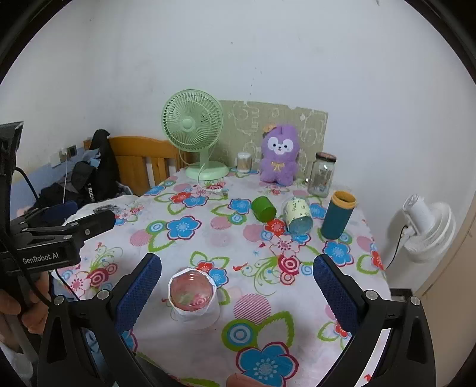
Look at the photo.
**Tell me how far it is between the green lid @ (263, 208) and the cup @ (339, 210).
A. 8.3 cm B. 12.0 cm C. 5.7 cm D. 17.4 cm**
D

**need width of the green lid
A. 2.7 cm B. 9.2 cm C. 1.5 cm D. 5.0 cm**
D

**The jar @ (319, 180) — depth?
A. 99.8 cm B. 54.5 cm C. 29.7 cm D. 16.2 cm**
B

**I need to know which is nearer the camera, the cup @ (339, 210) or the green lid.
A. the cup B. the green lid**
A

